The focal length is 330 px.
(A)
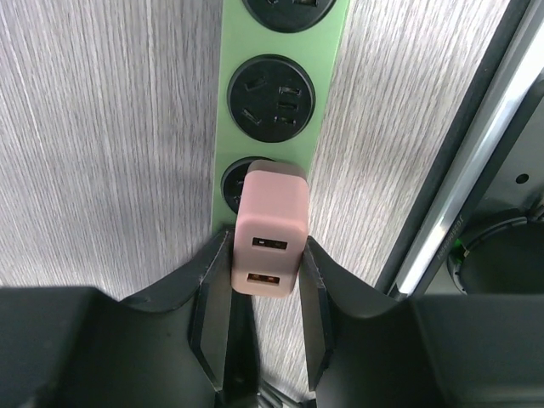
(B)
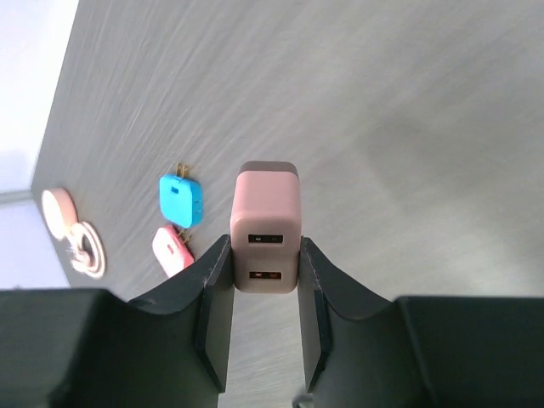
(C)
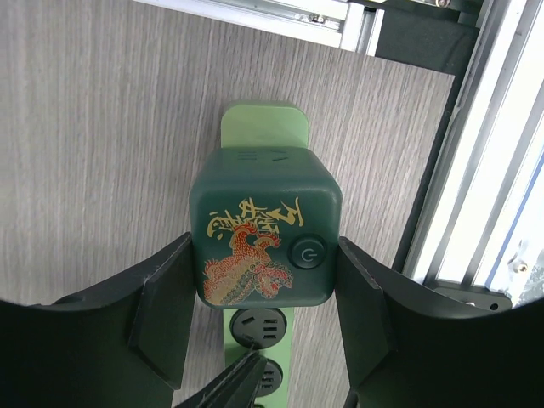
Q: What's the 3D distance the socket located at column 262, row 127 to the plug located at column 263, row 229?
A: They're about 0.065 m apart.
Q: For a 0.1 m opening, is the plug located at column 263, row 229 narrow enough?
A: yep
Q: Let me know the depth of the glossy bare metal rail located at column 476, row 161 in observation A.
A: The glossy bare metal rail located at column 476, row 161 in observation A sits about 0.180 m away.
